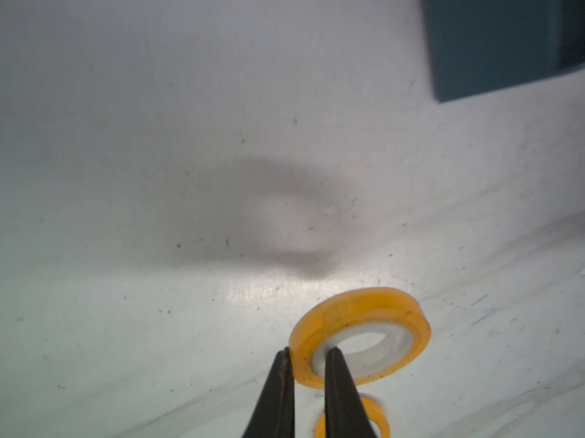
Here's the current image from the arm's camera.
Which is closer: the spot at pixel (81,358), the spot at pixel (461,74)?
The spot at pixel (461,74), it seems.
Which is closer: the spot at pixel (260,259), the spot at pixel (304,57)?
The spot at pixel (304,57), it seems.
Which is closer: the spot at pixel (463,106), the spot at pixel (472,302)?
The spot at pixel (463,106), it seems.
camera to the spot at pixel (374,195) distance pls
In millimetres, please.
The spot at pixel (374,195) sits about 133 mm away.
Give me the direct distance from the spot at pixel (461,74) to the spot at pixel (81,358). In millimetres, please.
Close to 235 mm.
